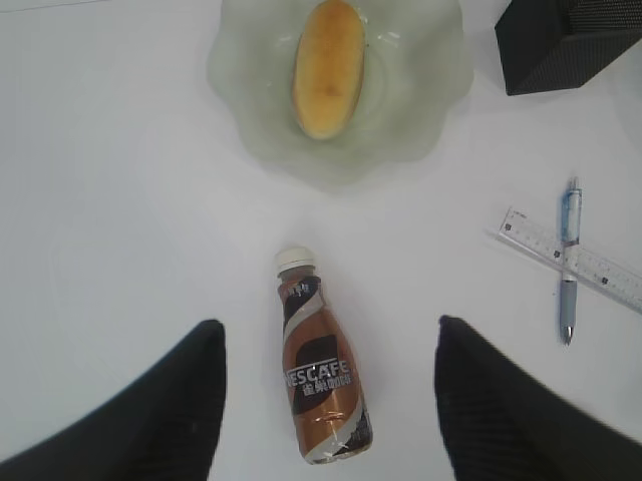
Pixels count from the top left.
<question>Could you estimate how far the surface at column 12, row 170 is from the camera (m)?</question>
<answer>About 0.447 m.</answer>
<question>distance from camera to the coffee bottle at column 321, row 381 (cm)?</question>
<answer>About 36.9 cm.</answer>
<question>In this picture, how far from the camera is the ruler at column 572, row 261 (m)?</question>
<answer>About 0.437 m.</answer>
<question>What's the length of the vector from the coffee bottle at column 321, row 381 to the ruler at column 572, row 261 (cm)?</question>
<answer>About 24.6 cm.</answer>
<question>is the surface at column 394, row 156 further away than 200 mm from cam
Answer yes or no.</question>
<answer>Yes.</answer>
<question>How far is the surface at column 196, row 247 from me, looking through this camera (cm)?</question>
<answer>About 44.0 cm.</answer>
